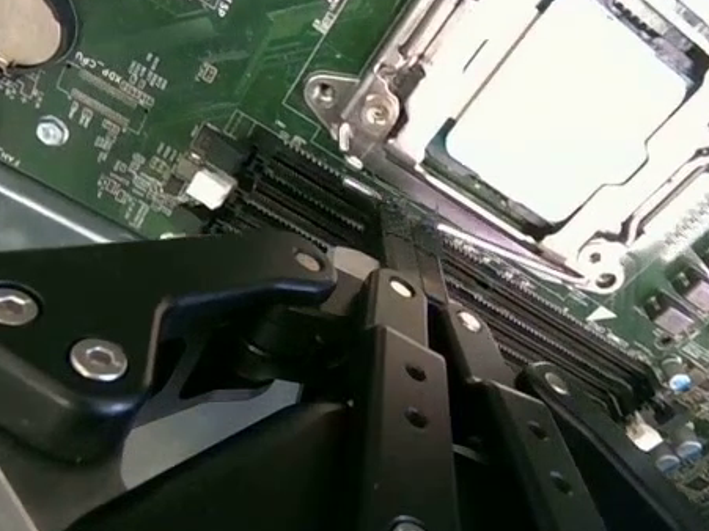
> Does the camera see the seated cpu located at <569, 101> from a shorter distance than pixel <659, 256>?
Yep.
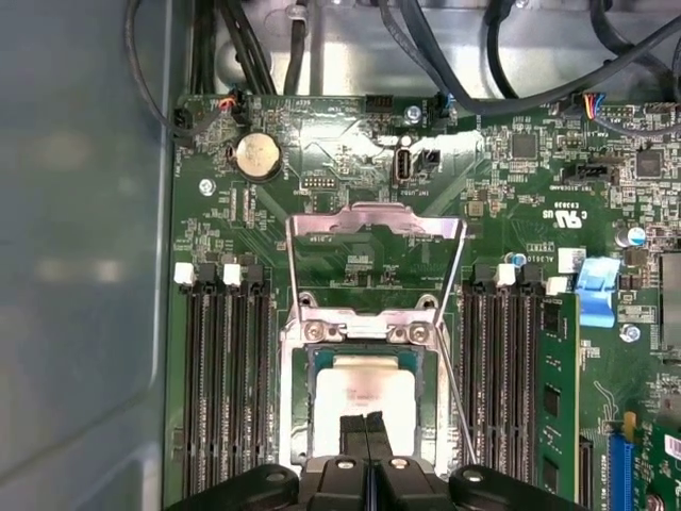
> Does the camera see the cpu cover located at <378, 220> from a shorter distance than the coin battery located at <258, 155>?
Yep.
